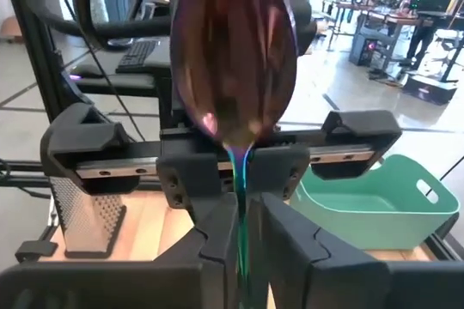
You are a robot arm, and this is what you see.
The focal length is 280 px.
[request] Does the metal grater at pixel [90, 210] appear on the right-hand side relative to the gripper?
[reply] No.
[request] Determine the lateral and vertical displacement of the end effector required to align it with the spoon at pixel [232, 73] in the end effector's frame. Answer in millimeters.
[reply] Left: 8 mm, up: 49 mm.
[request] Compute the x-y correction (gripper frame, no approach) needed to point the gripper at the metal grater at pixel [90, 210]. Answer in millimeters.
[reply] Left: 217 mm, down: 172 mm.
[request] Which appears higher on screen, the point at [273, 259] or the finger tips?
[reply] The finger tips.
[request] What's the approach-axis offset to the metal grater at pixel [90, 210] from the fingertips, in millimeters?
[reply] 274 mm.
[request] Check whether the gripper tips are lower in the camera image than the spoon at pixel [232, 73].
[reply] Yes.
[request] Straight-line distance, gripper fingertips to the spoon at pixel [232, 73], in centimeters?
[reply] 5.0 cm.
